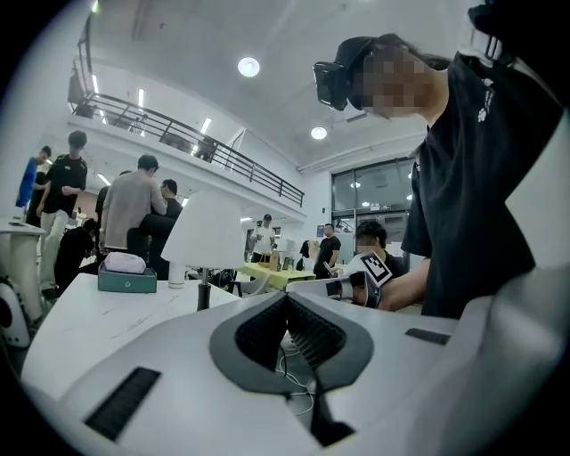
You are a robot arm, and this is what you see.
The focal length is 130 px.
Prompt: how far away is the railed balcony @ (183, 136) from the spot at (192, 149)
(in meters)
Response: Approximately 0.45 m.

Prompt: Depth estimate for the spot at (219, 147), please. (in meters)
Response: Approximately 3.34 m.

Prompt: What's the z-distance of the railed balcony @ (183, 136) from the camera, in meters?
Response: Approximately 2.51 m.

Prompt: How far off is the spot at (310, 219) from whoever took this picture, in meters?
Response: Approximately 5.08 m.

